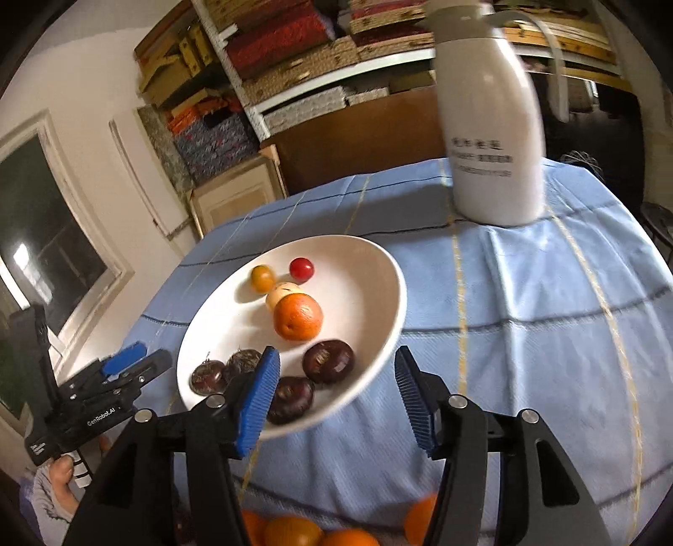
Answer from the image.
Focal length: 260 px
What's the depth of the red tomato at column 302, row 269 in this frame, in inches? Its depth is about 12.0 inches.
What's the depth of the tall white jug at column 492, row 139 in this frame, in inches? Its depth is about 8.3 inches.
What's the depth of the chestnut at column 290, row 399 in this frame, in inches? Its depth is about 6.9 inches.
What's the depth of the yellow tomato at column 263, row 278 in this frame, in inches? Its depth is about 12.4 inches.
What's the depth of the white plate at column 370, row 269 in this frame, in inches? Its depth is about 10.6 inches.
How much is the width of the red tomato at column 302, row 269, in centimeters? It measures about 3.0 centimeters.
